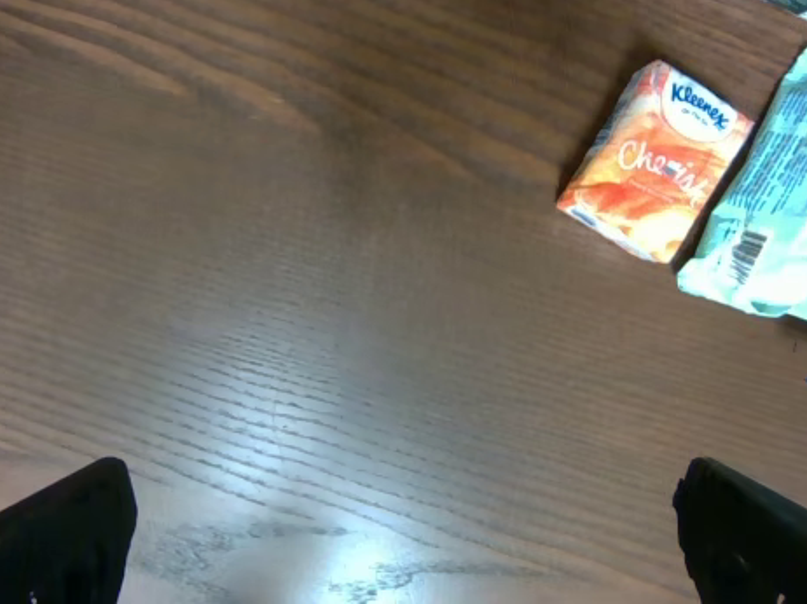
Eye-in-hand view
<question>how far should the hand go to the side and up or down to be in front of the orange Kleenex pack
Use centimeters. Format: JSON Count right and down as positive.</question>
<answer>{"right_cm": 11.6, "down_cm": -2.6}</answer>
<question>Do we move right or left to line up with the green packet at (799, 220)? Format: JSON</question>
<answer>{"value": "right"}</answer>
<question>Can you tell how far the green packet at (799, 220) is from the camera (centimeters)? Format: JSON</question>
<answer>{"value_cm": 24.0}</answer>
